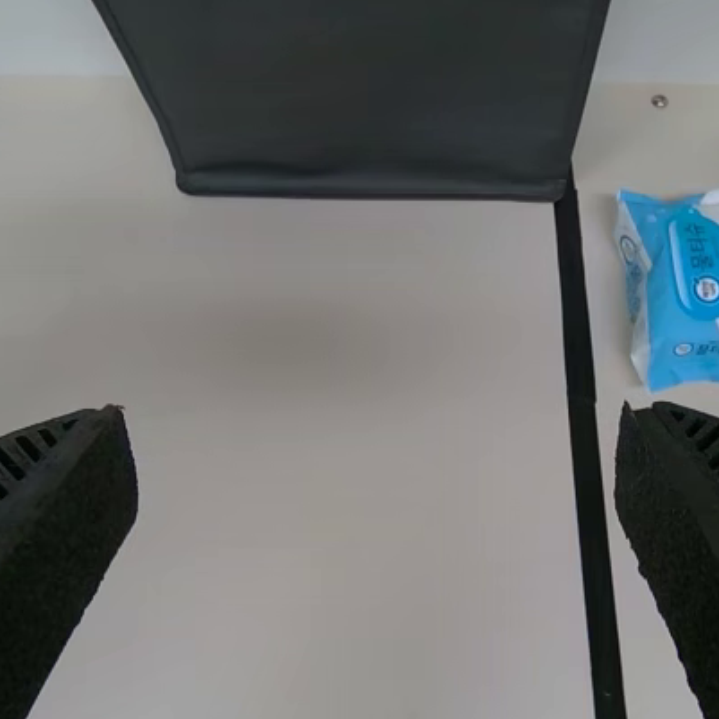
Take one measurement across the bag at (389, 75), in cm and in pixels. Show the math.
Real size ~ 28.8 cm
Edge pixels: (135, 75), (589, 75)
Apparent size = 589 - 135 = 454 px
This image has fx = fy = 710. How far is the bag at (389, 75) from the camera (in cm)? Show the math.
Distance from the camera = focal length * real size / apparent size = 710 * 28.8 / 454 = 45.0 cm
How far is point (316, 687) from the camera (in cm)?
39.7
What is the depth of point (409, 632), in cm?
41.1
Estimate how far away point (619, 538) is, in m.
0.44
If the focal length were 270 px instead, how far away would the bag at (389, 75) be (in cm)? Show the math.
Distance from the camera = focal length * real size / apparent size = 270 * 28.8 / 454 = 17.1 cm
